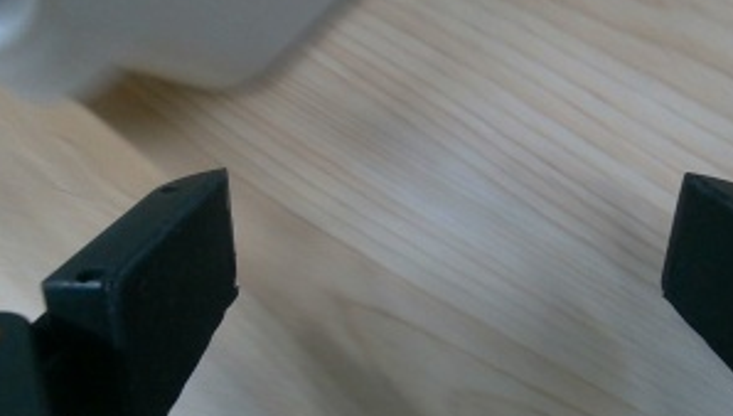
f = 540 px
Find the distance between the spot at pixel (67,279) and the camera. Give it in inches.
2.3
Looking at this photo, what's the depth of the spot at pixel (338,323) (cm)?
12.2
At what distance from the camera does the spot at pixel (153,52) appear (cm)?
12.6
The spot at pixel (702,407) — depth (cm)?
10.5
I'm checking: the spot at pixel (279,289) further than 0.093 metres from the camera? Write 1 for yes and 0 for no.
1
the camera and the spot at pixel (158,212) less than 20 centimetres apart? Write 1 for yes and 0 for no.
1
